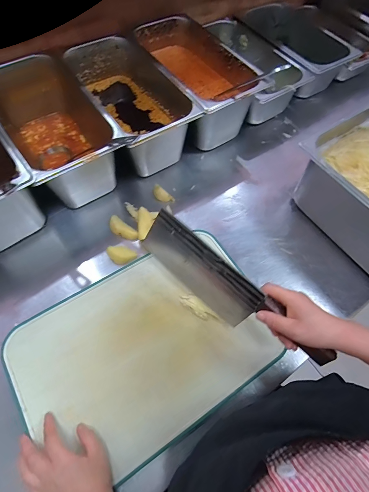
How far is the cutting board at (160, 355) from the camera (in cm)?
45.0
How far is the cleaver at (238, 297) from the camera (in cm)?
41.2
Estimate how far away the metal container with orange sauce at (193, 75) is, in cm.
64.1
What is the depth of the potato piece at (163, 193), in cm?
58.1
